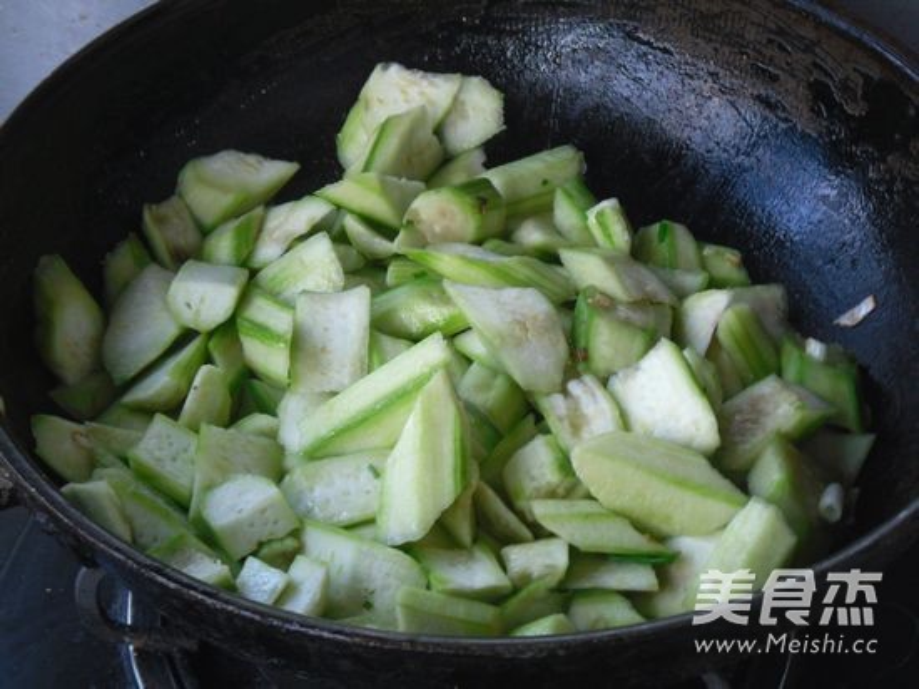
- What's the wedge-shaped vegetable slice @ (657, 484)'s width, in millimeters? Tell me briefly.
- The estimated width of the wedge-shaped vegetable slice @ (657, 484) is 28 mm.
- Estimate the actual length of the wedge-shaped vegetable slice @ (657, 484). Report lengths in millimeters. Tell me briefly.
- The estimated length of the wedge-shaped vegetable slice @ (657, 484) is 54 mm.
